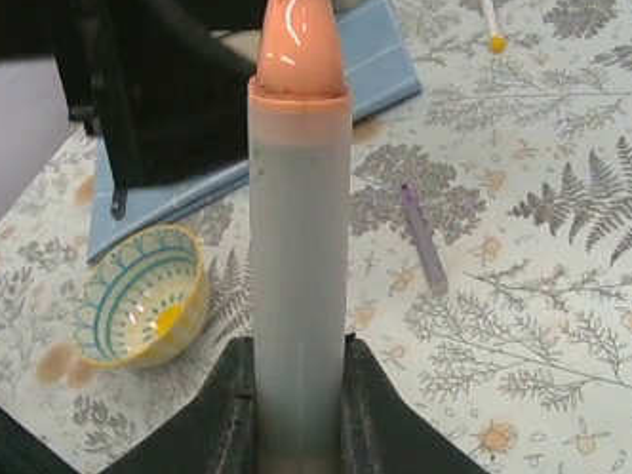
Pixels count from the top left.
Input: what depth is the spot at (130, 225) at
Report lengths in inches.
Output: About 27 in.
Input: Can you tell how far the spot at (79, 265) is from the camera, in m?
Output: About 0.71 m.
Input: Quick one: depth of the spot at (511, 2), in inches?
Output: About 25 in.
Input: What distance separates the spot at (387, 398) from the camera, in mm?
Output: About 107 mm.
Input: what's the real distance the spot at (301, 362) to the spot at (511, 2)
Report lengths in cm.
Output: About 59 cm.
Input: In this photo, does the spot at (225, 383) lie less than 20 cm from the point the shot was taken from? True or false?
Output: True.
